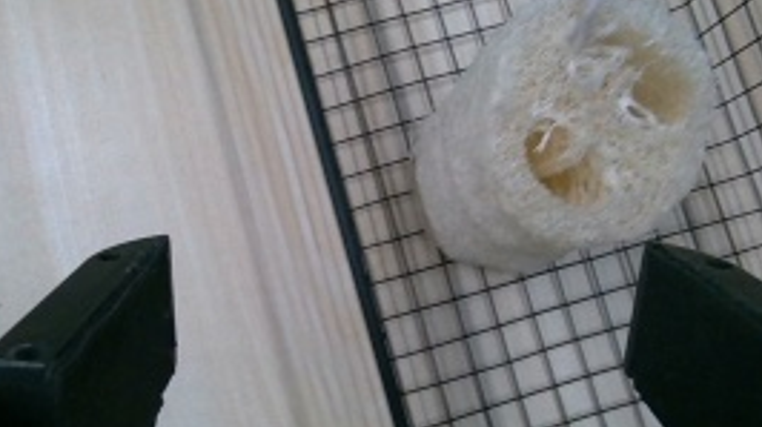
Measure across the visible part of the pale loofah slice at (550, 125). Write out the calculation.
Actual size ≈ 5.9 cm
Edge pixels: (480, 54), (652, 227)
Size in the image = √((652 − 480)² + (227 − 54)²) = 244 px
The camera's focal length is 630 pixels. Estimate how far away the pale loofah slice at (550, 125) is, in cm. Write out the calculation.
Distance = focal length × actual size / size in the image = 630 × 5.9 / 244 = 15.2 cm
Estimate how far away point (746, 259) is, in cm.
22.4
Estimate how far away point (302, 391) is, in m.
0.219
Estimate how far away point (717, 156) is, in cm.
22.7
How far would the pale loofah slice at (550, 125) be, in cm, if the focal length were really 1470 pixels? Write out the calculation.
Distance = focal length × actual size / size in the image = 1470 × 5.9 / 244 = 35.5 cm
